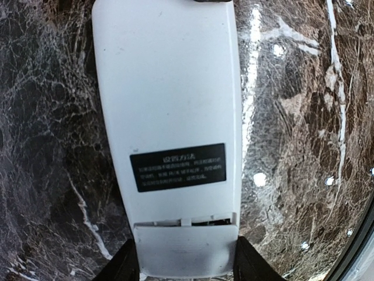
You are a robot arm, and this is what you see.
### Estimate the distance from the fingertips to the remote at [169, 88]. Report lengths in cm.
7.7 cm

